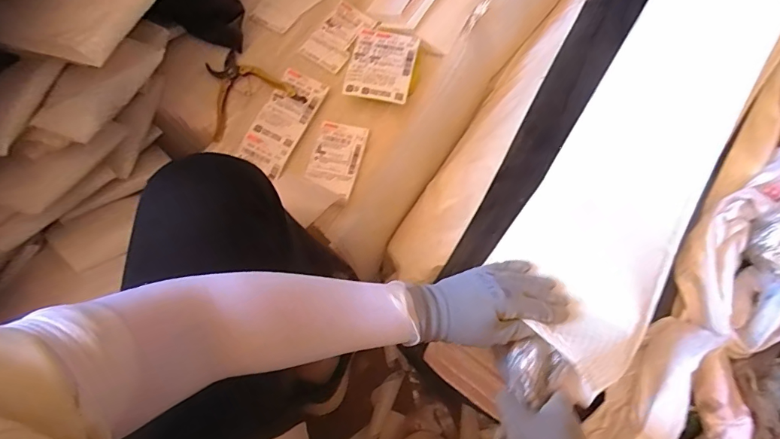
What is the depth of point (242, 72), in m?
0.683
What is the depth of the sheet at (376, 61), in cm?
68.8
